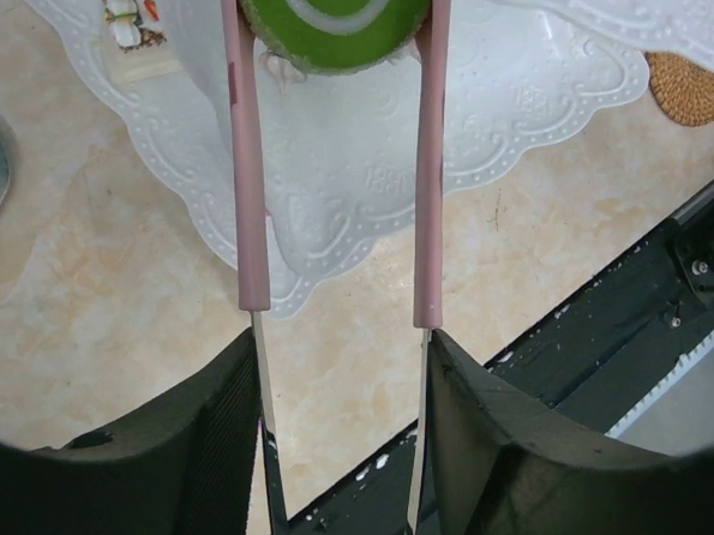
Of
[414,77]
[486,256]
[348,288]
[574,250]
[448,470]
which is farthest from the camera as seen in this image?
[574,250]

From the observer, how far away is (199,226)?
0.30 meters

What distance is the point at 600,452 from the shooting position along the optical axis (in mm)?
64

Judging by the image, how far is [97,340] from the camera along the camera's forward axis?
30.5cm

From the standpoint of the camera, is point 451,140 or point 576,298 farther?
point 576,298

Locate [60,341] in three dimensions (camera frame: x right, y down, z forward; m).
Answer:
(-0.174, 0.043, 0.297)

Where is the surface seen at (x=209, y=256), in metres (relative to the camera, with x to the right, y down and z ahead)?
(-0.093, -0.007, 0.326)

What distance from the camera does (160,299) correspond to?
0.32 meters

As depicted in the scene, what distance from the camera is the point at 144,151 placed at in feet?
0.96

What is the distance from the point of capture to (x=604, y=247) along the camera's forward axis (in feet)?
1.44

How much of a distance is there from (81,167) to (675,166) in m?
0.47

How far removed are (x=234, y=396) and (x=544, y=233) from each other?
36.6 cm

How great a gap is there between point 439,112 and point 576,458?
0.11 meters

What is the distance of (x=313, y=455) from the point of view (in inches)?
14.02

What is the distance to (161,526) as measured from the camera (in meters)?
0.06

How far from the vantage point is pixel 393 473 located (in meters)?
0.38

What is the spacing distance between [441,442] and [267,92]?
0.470 feet

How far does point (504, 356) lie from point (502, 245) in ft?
0.29

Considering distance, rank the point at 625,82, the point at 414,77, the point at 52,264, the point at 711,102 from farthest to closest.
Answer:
the point at 711,102 > the point at 52,264 > the point at 625,82 > the point at 414,77

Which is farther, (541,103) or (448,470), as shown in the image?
(541,103)

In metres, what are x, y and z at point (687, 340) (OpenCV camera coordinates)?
(0.298, 0.066, 0.471)

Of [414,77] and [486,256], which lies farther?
[486,256]

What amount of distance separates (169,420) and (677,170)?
0.51 m
